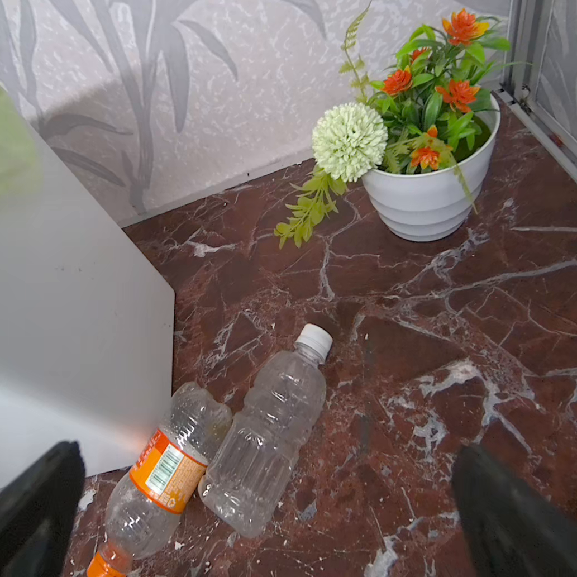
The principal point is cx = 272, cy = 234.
> Report the 3D vector pointing from the gripper's fingertips to the potted plant. Axes: x right, y down, z forward. Units: mm.
(123, -130, 212)
